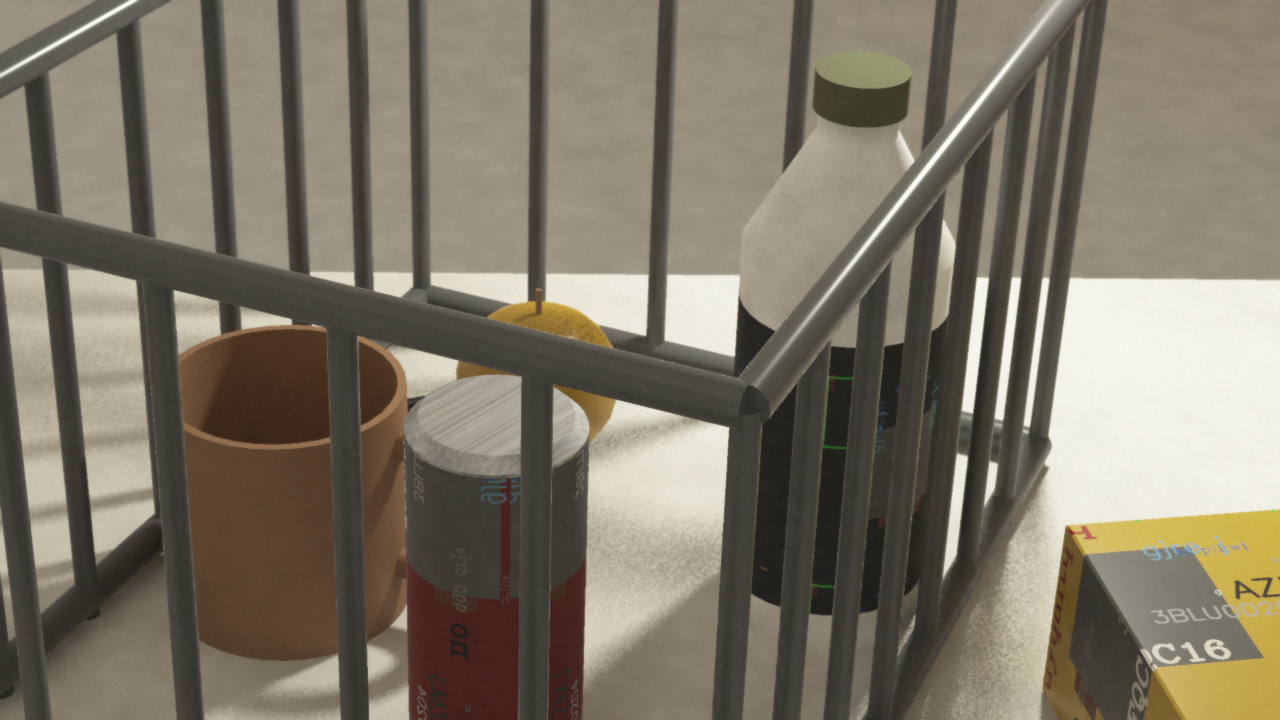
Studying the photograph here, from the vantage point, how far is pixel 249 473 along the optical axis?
764mm

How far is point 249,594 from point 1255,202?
2.035m

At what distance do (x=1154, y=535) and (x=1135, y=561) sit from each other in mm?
17

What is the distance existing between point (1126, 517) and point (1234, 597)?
6.33 inches

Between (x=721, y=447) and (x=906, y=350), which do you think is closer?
(x=906, y=350)

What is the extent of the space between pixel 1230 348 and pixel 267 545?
44.2 cm

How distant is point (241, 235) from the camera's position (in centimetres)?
249.0

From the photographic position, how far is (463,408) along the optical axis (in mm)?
685

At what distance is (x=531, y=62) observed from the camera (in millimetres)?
934

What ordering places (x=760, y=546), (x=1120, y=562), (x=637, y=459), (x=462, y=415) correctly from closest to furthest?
(x=462, y=415) → (x=1120, y=562) → (x=760, y=546) → (x=637, y=459)

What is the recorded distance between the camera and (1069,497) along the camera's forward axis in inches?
35.62

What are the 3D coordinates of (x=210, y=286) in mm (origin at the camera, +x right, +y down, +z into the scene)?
(-107, -18, 595)

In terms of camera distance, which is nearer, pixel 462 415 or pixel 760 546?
pixel 462 415

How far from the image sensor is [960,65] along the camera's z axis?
295.7cm

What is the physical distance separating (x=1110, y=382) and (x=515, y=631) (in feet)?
1.240

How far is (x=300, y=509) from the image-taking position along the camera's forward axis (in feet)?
2.533

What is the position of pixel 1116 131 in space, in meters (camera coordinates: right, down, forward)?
(0.555, -0.266, 2.796)

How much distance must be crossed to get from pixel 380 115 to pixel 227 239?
1.944 meters

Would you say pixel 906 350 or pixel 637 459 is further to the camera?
pixel 637 459

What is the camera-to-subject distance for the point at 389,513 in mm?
798

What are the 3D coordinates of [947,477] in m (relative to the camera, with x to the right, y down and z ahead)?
(0.098, 0.038, 0.769)

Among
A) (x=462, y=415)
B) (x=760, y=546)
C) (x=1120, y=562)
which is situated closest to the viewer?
(x=462, y=415)

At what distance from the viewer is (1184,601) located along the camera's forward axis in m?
0.731
